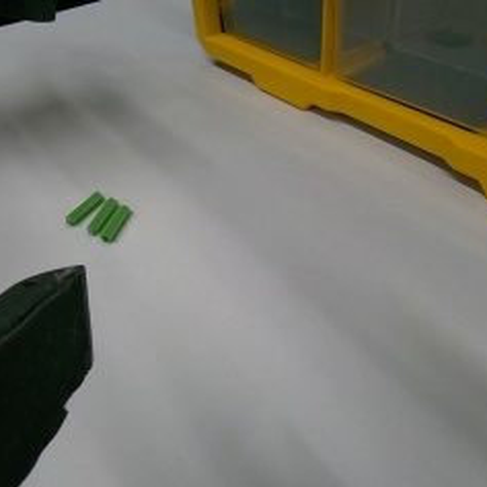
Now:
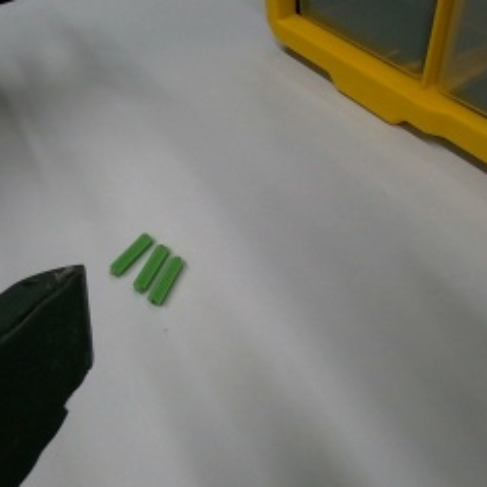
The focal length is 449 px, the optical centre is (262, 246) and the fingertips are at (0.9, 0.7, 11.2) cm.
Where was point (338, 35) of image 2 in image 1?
[256, 45]
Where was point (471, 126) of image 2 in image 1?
[359, 98]
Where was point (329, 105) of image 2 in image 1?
[253, 100]
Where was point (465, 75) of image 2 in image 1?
[355, 65]
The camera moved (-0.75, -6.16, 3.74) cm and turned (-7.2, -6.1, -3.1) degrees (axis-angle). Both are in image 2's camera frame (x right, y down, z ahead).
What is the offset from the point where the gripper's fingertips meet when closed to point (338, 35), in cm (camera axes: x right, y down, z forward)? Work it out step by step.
In image 1: (256, 45)
Lens distortion: small
With the camera's turn undone = (256, 45) rotated by (7.2, 6.1, 3.1) degrees = (319, -27)
Shift in y = -27 - 35 = -62 px
Pixels from centre = -27 - 246 = -273 px
Depth = (focal length * move down - pixels from centre * move ahead) / shift = (449 * (-6.16) - (-273) * 3.74) / (-62) = (-2765.84 - (-1021.02)) / (-62) = -1744.82 / (-62) = 28.1 cm
Right of the camera = (x - centre x) * depth / focal length = (338 - 262) * 28.1 / 449 = 4.8 cm
Down from the camera = (y - centre y) * depth / focal length = (35 - 246) * 28.1 / 449 = -13.2 cm
Offset = (right, down, depth) - fingertips = (4.8, -13.2, 28.1) - (0.9, 0.7, 11.2) = (3.9, -13.9, 16.9) cm
If I closed now, would that point be between the fingertips? no
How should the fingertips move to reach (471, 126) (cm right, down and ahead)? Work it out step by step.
In image 1: (359, 98)
Lens distortion: small
With the camera's turn undone = (359, 98) rotated by (7.2, 6.1, 3.1) degrees = (427, 34)
Shift in y = 34 - 126 = -92 px
Pixels from centre = 34 - 246 = -212 px
Depth = (focal length * move down - pixels from centre * move ahead) / shift = (449 * (-6.16) - (-212) * 3.74) / (-92) = (-2765.84 - (-792.88)) / (-92) = -1972.96 / (-92) = 21.4 cm
Right of the camera = (x - centre x) * depth / focal length = (471 - 262) * 21.4 / 449 = 10.0 cm
Down from the camera = (y - centre y) * depth / focal length = (126 - 246) * 21.4 / 449 = -5.7 cm
Offset = (right, down, depth) - fingertips = (10.0, -5.7, 21.4) - (0.9, 0.7, 11.2) = (9.1, -6.4, 10.2) cm
If I closed now, would that point be between the fingertips? no
